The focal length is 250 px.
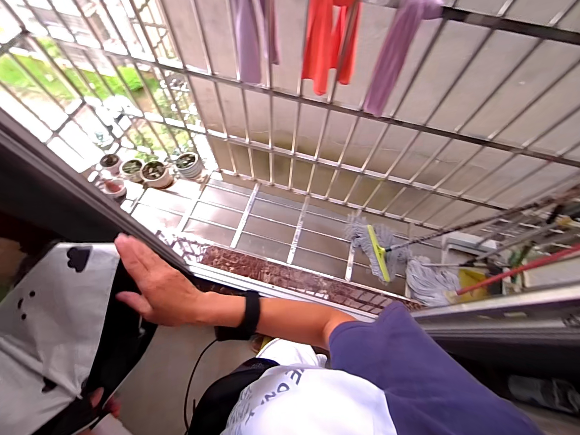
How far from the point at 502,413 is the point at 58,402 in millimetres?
417

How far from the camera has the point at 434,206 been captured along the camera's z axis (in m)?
1.36

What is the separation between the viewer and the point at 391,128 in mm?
952

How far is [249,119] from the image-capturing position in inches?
44.03

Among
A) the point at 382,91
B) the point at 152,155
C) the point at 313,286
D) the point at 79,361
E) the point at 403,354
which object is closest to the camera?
the point at 403,354

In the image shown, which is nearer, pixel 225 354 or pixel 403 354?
pixel 403 354

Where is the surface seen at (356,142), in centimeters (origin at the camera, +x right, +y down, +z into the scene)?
(28.7, -32.5, 107.2)

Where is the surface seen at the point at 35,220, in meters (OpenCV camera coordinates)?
(-1.009, 0.013, 0.975)

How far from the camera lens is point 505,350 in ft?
3.46

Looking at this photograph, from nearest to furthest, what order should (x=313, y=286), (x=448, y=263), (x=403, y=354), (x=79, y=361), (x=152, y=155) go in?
(x=403, y=354) < (x=79, y=361) < (x=313, y=286) < (x=448, y=263) < (x=152, y=155)

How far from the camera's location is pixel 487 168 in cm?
102.4

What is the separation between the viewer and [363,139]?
1040 millimetres

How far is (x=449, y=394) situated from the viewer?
17.4 cm

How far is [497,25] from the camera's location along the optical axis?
0.60 metres

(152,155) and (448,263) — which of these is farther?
(152,155)

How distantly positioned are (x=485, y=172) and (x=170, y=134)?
1644mm

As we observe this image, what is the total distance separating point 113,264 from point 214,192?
5.544ft

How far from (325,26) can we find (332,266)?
4.819 feet

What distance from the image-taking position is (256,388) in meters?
0.40

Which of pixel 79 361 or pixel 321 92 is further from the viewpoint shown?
pixel 321 92

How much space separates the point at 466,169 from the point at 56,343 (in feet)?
4.36

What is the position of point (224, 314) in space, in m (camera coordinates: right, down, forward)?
(-0.092, 0.136, 0.346)

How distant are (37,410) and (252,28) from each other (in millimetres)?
911
